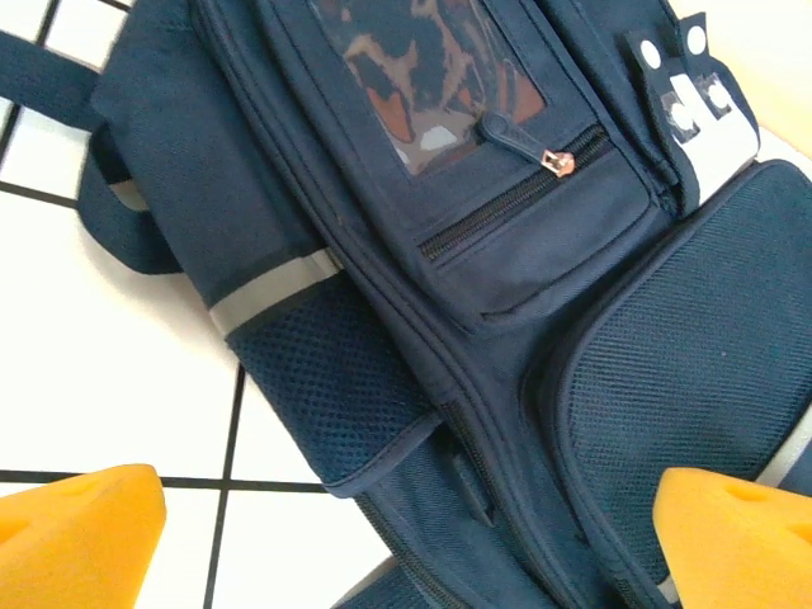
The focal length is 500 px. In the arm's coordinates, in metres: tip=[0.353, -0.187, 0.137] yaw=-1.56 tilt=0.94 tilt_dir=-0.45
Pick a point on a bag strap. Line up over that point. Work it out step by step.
Bag strap: pixel (41, 81)
Spot straight below the gripper: (240, 487)
Offset right in the image ≈ -0.095 m
Offset up in the image ≈ 0.145 m
Image right, in the arm's axes = (cos(yaw), sin(yaw)) = (cos(-1.56), sin(-1.56)) = (0.011, -1.000)
Image up, in the arm's axes = (-sin(yaw), cos(yaw)) = (1.000, 0.011)
Move = offset right * image right + offset up * image up = -0.095 * (0.011, -1.000) + 0.145 * (1.000, 0.011) = (0.144, 0.097) m
Target = tip + move = (0.353, -0.187) + (0.144, 0.097) = (0.497, -0.090) m
Length of the move = sqrt(0.144^2 + 0.097^2) = 0.174 m
Lined up already (within 0.02 m)? 0.174 >= 0.02, so no
